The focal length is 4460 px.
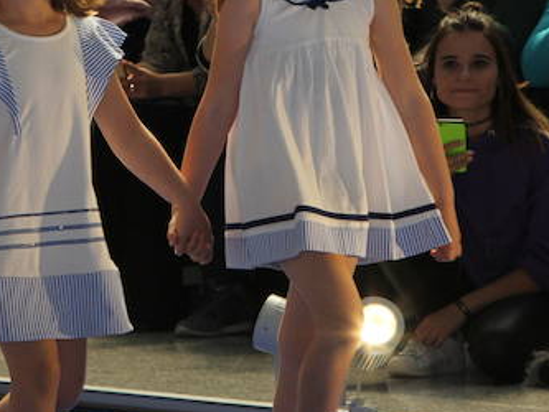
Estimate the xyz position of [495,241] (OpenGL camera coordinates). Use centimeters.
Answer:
(59, -10, -1203)

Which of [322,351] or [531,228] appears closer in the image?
[322,351]

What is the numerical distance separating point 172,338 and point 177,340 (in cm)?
8

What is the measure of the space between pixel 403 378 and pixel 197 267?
2.19m

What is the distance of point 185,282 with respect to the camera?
1418 centimetres

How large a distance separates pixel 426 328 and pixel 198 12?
2142 mm

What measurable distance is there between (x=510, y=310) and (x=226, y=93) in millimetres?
3395

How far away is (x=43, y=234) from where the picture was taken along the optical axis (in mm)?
8216

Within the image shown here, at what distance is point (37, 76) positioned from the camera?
8.26 m

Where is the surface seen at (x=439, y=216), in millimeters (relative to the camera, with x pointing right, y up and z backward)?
(317, -21, -8595)

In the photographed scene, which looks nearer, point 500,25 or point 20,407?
point 20,407

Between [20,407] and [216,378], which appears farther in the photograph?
[216,378]

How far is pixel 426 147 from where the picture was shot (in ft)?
28.5

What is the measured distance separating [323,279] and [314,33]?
0.48m

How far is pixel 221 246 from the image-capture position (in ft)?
44.2

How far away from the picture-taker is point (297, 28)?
8.45 m

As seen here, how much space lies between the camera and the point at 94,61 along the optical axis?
8468 millimetres

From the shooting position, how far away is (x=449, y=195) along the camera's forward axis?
872 cm

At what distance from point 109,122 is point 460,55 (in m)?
3.64

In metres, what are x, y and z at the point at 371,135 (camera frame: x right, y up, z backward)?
(0.19, 0.13, -8.55)

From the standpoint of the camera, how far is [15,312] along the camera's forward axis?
8.06 m
